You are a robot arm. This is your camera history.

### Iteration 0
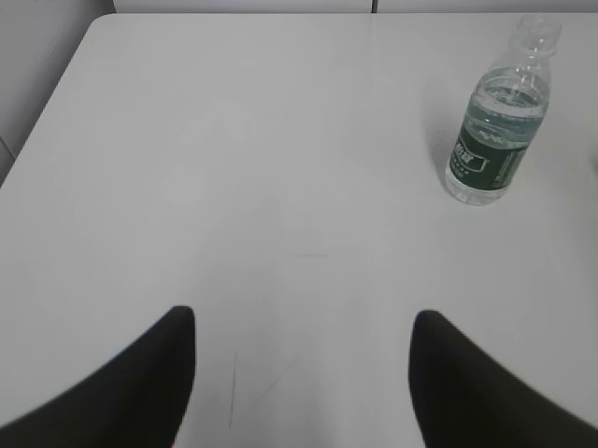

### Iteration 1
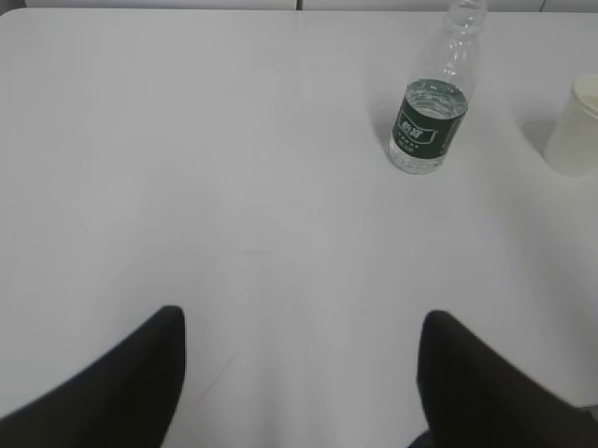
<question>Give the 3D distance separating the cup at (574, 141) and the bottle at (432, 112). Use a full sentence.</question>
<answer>The bottle at (432, 112) lies at a distance from the cup at (574, 141) of about 6.3 inches.</answer>
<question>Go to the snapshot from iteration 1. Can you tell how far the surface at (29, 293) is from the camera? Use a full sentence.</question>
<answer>Relative to the camera, the surface at (29, 293) sits at a depth of 14.4 inches.</answer>
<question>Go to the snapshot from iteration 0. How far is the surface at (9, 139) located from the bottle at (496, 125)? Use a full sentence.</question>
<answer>As the crow flies, the surface at (9, 139) to the bottle at (496, 125) is 19.8 inches.</answer>
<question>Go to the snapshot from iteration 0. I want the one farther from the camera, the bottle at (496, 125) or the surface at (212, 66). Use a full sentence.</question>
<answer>Of the bottle at (496, 125) and the surface at (212, 66), the more remote from the camera is the surface at (212, 66).</answer>
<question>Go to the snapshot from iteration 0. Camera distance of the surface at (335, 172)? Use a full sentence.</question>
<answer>The z-distance from the camera to the surface at (335, 172) is 18.4 inches.</answer>
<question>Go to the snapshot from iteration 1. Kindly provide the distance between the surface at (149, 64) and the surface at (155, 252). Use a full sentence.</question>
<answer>A straight line from the surface at (149, 64) to the surface at (155, 252) would be 11.1 inches long.</answer>
